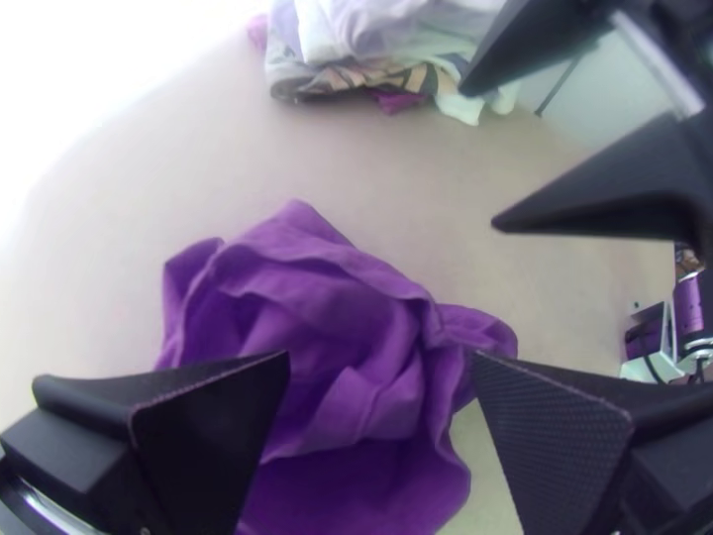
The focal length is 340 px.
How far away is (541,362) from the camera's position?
25.8cm

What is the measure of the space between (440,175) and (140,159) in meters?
0.30

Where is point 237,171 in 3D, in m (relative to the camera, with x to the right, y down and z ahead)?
(-0.108, -0.086, 0.287)

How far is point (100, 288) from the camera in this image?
0.734 feet

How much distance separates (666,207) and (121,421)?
0.408ft

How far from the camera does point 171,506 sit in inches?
1.84

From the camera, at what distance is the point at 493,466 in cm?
21.6

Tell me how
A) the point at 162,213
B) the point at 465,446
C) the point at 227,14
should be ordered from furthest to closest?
the point at 227,14 → the point at 162,213 → the point at 465,446

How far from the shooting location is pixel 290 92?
310 mm

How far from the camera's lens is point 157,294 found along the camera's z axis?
0.23 metres

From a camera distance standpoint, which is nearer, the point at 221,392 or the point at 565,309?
the point at 221,392

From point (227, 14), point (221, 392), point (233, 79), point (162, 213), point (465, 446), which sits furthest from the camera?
point (227, 14)

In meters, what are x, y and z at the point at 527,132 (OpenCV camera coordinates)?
(0.221, -0.179, 0.383)

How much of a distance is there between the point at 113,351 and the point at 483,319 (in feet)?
0.88

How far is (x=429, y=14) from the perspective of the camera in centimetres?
25.1

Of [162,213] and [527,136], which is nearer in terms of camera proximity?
[162,213]

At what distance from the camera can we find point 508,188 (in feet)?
1.08

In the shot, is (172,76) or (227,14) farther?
(227,14)

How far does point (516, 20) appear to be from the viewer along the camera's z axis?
0.11 metres

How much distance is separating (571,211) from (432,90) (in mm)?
305

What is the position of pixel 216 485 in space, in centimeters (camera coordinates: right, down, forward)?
(-3.3, 5.0, 6.2)

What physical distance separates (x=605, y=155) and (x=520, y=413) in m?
0.07

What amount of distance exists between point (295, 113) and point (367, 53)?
96 mm
